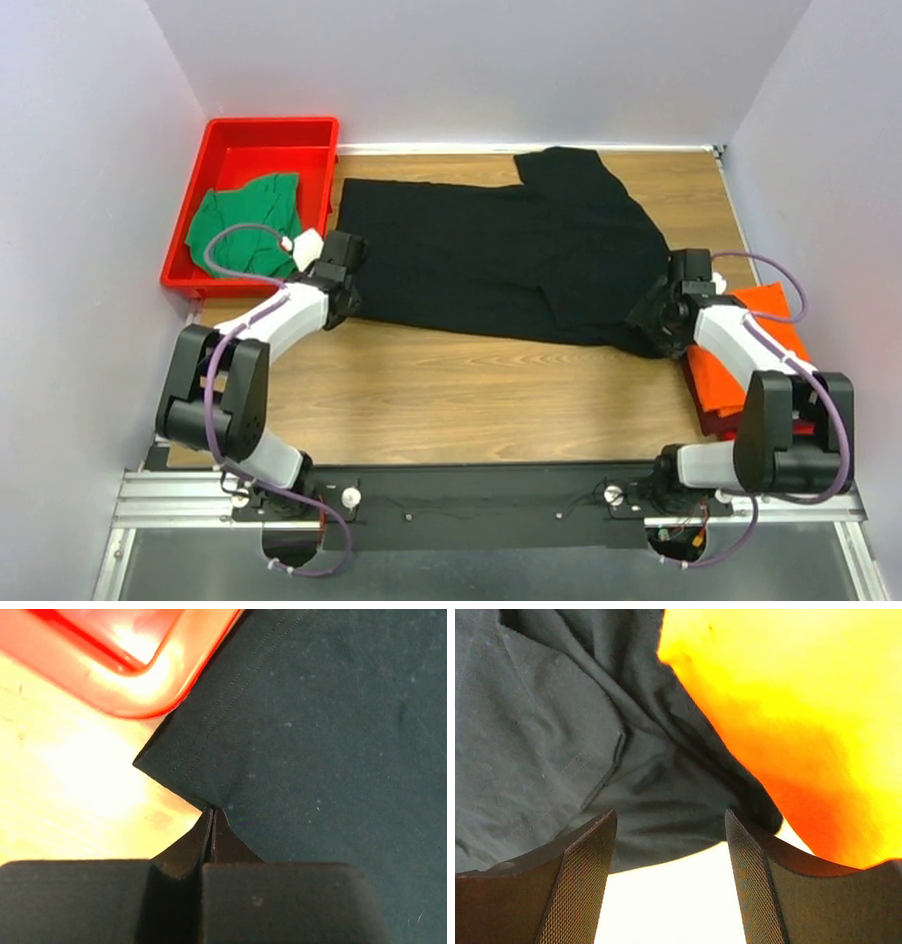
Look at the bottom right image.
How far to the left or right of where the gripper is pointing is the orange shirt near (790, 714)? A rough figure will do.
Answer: Right: 35 millimeters.
